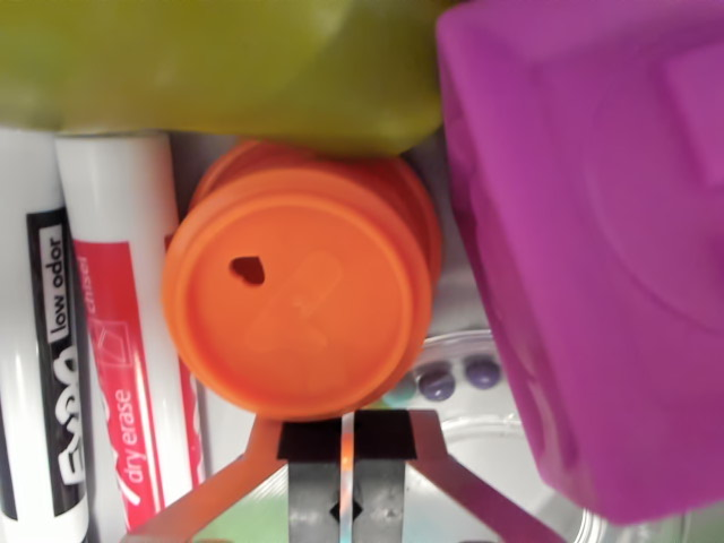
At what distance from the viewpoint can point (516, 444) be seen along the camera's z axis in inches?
4.89

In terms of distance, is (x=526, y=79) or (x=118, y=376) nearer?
(x=526, y=79)

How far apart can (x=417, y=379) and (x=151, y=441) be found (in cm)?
5.3

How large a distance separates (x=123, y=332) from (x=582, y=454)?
0.080m

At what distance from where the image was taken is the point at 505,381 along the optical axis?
0.119 meters

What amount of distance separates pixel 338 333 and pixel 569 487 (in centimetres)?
3.9

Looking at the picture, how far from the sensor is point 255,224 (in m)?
0.083

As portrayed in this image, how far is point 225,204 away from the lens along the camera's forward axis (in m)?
0.083

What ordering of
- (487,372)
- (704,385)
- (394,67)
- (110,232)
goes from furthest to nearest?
1. (487,372)
2. (110,232)
3. (394,67)
4. (704,385)

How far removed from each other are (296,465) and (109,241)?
0.049 meters

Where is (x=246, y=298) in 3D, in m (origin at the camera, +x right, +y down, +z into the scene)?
(-0.019, 0.004, 0.088)

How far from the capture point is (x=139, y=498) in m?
0.113

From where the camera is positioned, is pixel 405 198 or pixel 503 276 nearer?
pixel 503 276

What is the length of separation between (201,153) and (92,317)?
0.116 feet

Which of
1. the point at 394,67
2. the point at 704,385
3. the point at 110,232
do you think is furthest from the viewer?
the point at 110,232

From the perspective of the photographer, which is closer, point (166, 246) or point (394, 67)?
point (394, 67)

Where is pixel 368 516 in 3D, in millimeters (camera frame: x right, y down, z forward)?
(0, 39, 92)

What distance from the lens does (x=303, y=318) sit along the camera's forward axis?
0.088 meters

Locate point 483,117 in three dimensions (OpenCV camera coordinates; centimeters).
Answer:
(1.2, -1.7, 6.1)

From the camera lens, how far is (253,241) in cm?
8.4

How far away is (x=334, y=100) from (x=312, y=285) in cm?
2.7

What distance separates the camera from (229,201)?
0.271ft

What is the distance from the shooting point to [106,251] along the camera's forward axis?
0.098m
